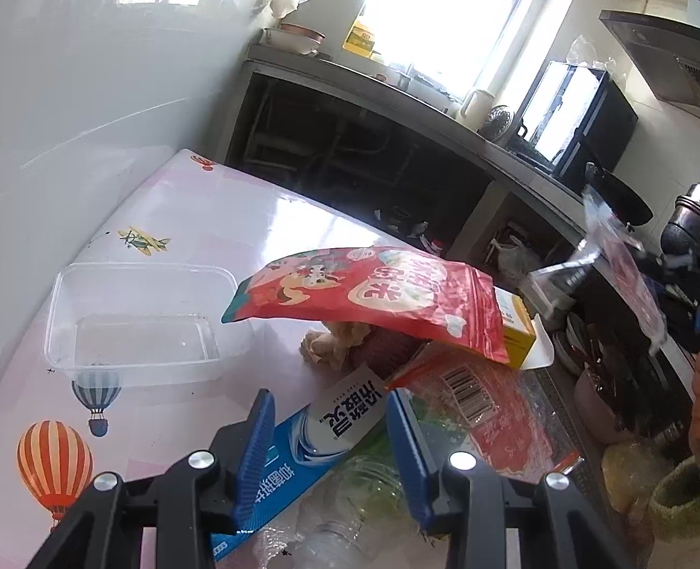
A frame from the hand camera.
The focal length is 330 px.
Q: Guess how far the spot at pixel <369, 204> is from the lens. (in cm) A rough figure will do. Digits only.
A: 151
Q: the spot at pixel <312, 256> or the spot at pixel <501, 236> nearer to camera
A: spot at pixel <312, 256>
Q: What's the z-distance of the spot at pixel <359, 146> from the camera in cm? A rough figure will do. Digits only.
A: 145
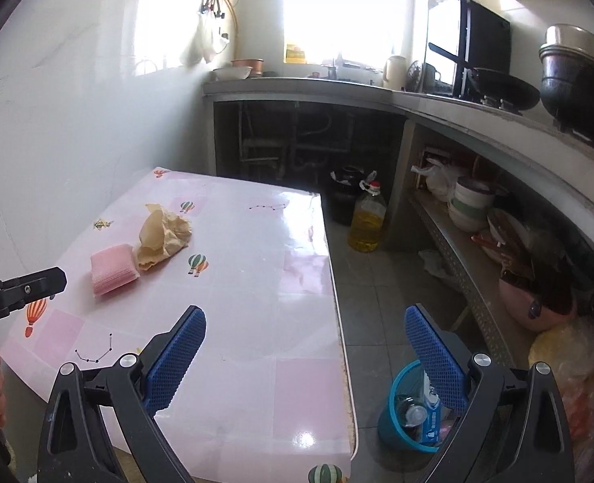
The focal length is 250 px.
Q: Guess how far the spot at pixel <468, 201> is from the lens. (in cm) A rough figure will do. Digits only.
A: 67
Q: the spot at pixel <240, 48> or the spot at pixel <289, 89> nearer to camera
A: spot at pixel <289, 89>
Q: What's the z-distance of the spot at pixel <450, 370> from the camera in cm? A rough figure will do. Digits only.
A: 6
